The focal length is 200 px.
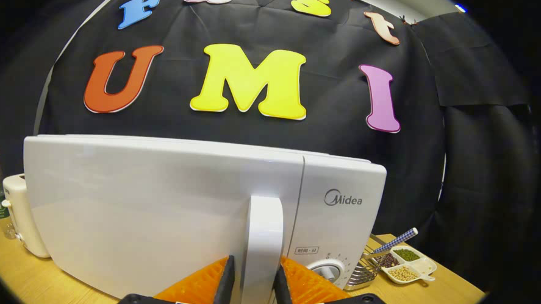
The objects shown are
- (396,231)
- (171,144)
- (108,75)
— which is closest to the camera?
(171,144)

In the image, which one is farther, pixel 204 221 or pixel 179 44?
pixel 179 44

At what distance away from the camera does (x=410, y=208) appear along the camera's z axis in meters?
0.590

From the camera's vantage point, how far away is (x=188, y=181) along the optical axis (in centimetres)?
11.2

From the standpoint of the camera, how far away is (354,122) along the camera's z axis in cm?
57.1

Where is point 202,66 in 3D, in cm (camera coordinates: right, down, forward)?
(-20.6, -31.4, 53.3)

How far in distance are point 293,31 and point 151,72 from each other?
0.525 meters

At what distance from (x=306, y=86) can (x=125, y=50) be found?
674 mm

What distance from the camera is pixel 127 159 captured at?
10.5 centimetres

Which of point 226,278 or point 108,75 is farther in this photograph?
point 108,75

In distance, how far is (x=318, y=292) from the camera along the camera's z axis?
0.075 m

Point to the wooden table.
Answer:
[52, 290]

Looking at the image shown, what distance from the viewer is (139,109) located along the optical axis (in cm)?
48.0

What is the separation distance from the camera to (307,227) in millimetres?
122

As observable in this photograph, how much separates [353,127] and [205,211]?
56.3 centimetres

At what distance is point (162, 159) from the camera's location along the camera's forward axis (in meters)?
0.109

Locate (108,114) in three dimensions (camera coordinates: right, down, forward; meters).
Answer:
(-0.503, -0.154, 0.450)

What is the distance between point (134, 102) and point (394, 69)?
37.85 inches
